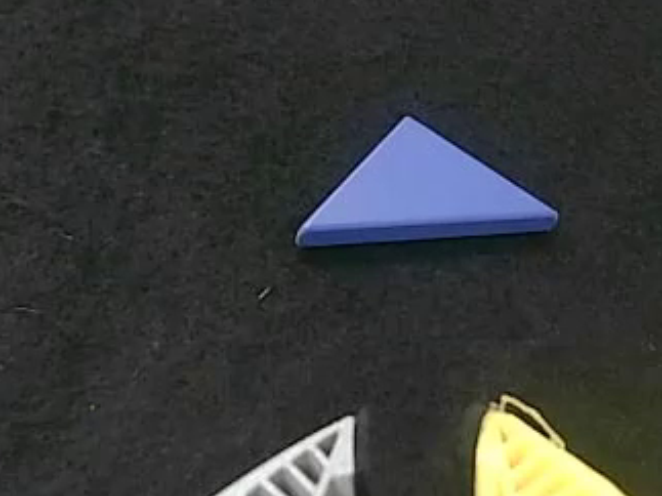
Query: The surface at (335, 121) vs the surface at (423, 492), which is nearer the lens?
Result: Of the surface at (335, 121) and the surface at (423, 492), the camera is closer to the surface at (423, 492).
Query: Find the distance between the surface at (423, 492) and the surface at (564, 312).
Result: The real-world distance between the surface at (423, 492) and the surface at (564, 312) is approximately 61 mm.
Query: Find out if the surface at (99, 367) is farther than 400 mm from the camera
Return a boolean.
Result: false
